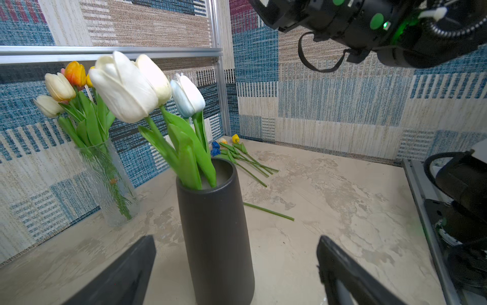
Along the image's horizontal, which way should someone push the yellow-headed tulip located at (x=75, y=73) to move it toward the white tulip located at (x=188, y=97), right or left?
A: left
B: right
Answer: B: right
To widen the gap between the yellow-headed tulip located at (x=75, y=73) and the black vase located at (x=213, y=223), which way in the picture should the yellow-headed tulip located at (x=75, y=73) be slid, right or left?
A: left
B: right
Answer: A: left
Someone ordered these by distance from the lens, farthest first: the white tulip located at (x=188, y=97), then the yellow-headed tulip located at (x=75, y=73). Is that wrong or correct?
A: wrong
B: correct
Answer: A: wrong
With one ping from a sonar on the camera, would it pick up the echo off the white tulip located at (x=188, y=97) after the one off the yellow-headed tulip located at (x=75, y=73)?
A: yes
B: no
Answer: B: no
